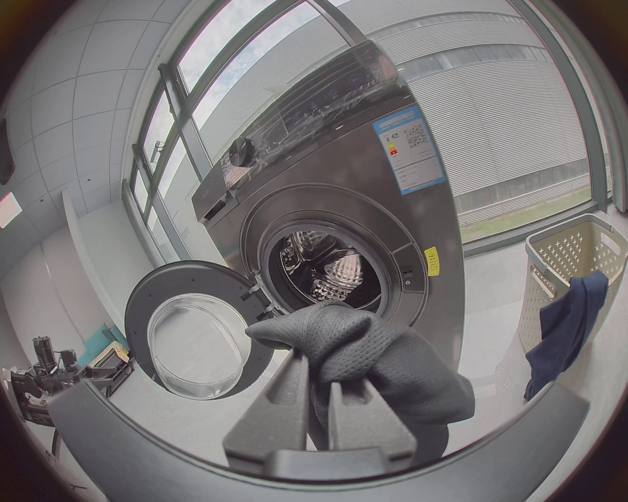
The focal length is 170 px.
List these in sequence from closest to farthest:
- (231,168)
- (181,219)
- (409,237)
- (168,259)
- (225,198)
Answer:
(409,237)
(231,168)
(225,198)
(181,219)
(168,259)

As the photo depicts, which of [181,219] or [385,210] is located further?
[181,219]

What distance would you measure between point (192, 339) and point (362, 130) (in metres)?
0.594

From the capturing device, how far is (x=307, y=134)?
229 millimetres

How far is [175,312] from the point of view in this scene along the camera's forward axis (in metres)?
0.351

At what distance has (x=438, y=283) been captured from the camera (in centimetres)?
25.6

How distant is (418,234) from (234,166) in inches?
14.49

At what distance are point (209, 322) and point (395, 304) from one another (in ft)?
1.480

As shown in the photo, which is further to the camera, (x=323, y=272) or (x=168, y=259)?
(x=168, y=259)

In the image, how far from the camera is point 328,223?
0.301 m

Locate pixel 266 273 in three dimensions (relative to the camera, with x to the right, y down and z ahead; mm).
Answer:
(-129, 60, 441)

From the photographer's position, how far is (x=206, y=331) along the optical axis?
1.253 feet

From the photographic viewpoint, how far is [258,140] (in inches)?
10.42

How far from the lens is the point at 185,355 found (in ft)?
1.173

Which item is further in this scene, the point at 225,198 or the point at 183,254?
the point at 183,254

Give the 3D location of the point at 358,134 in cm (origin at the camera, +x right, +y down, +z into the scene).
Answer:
(6.2, -16.4, 20.6)

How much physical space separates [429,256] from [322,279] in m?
0.531

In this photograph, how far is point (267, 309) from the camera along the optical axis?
0.477 meters

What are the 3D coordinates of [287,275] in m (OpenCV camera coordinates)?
(-0.084, 0.078, 0.523)

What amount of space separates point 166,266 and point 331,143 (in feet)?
1.537

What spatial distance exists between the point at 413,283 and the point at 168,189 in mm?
2754

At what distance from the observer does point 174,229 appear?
207.3 centimetres

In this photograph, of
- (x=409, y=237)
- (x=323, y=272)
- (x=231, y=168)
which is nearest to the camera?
(x=409, y=237)
